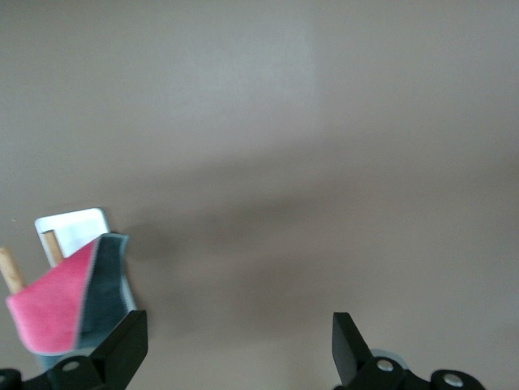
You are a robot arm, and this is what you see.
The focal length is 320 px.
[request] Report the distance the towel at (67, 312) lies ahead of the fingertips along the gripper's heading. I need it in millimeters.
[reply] 257
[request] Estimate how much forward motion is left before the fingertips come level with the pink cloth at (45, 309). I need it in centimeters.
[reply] 24.6
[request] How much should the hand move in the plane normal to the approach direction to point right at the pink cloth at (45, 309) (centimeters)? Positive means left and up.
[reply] 28.1, -10.8
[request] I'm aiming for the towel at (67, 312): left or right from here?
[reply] left
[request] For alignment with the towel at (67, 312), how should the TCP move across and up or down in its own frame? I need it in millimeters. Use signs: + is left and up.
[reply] 259, -118
